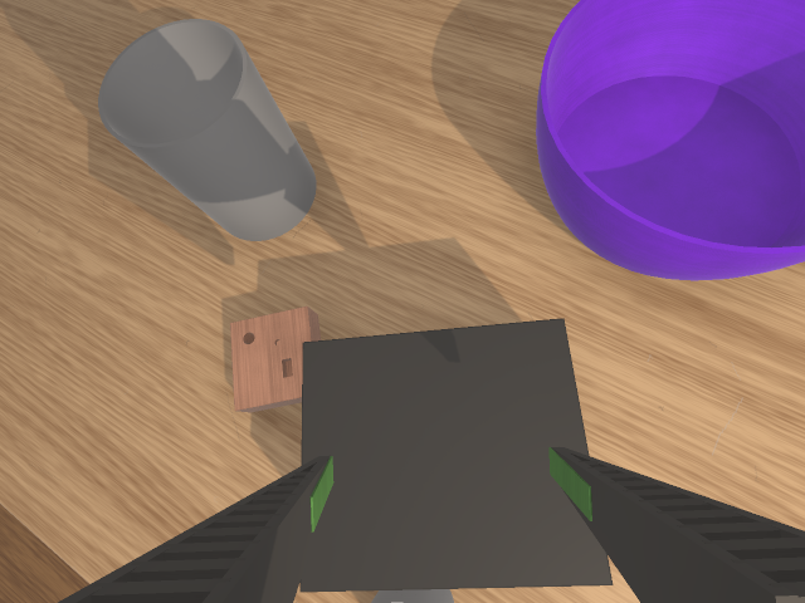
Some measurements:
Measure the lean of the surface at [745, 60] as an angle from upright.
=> 18 deg.
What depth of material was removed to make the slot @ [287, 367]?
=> 0.6 centimeters.
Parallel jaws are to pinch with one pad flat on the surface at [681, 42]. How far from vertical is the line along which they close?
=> 73 deg.
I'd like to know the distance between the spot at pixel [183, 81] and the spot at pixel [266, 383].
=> 21.3 centimeters.
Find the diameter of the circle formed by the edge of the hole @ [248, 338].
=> 0.8 centimeters.
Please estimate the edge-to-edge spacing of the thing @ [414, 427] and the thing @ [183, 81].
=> 11.5 centimeters.
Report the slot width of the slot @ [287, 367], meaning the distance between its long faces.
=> 0.7 centimeters.
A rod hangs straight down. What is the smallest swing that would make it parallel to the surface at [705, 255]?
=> 2 deg.
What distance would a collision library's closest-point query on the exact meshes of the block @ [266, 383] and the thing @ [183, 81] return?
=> 7.1 centimeters.
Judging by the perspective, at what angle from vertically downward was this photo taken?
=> 19 deg.
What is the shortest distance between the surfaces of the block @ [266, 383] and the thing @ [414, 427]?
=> 0.7 centimeters.
